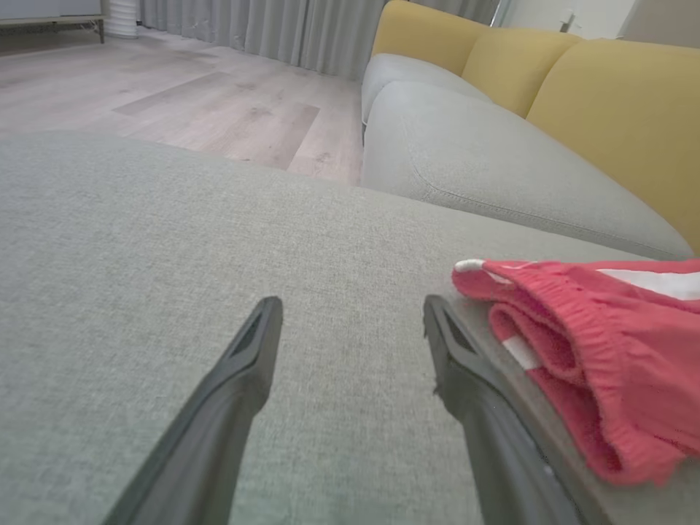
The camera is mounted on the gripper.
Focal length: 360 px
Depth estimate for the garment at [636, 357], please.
14.1 cm
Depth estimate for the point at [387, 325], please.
18.9 cm
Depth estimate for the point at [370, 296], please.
20.5 cm
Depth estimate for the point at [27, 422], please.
11.5 cm
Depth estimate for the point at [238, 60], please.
286.2 cm
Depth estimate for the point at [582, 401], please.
16.8 cm
